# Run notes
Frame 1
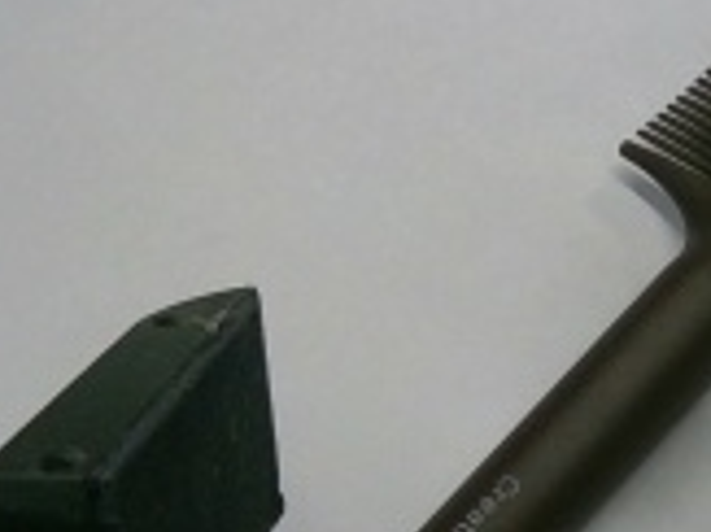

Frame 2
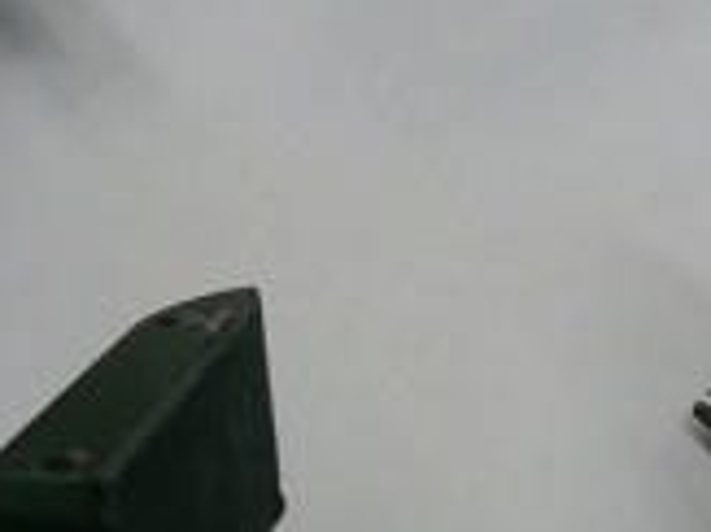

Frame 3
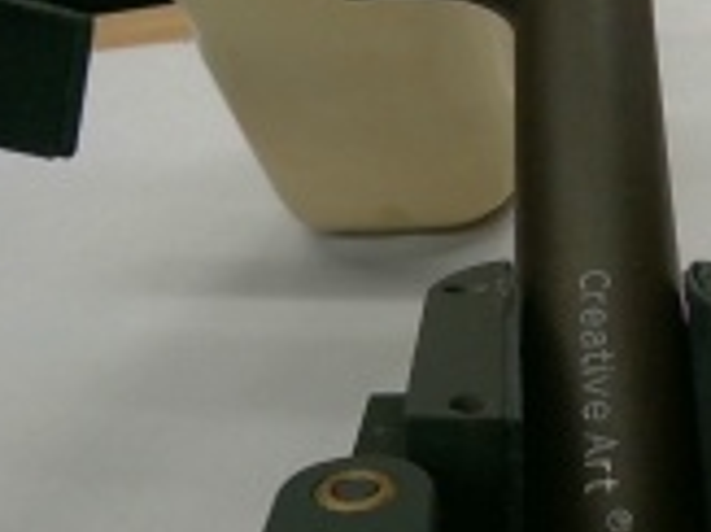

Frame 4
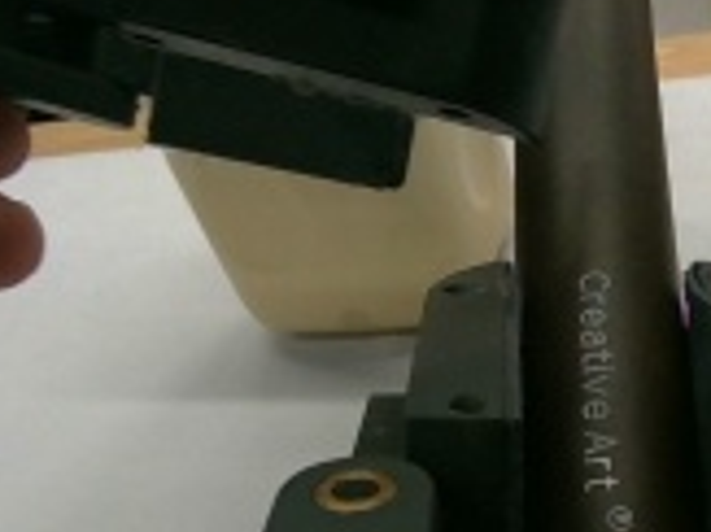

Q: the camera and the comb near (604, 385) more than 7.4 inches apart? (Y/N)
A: N
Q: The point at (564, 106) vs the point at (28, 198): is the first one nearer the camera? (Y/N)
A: Y
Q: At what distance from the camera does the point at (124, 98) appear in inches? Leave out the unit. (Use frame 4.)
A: 5.8
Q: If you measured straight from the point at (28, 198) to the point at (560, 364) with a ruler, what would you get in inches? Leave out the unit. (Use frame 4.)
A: 18.8
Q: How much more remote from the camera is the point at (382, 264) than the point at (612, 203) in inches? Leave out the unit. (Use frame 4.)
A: 7.5
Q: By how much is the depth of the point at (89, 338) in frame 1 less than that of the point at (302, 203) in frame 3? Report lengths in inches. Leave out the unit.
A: 3.6
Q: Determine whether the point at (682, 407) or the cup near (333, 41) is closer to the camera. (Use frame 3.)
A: point at (682, 407)
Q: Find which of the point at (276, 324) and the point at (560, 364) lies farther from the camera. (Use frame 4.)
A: point at (276, 324)
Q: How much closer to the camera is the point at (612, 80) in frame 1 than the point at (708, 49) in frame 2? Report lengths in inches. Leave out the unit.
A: 1.2
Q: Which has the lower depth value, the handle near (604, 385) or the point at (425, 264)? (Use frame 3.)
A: handle near (604, 385)
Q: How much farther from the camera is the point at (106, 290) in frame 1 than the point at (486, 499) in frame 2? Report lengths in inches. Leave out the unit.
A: 1.5
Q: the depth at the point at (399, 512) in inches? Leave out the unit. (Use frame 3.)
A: 2.6
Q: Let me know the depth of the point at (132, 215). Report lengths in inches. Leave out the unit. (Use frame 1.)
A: 9.1
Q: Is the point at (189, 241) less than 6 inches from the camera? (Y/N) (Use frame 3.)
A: N
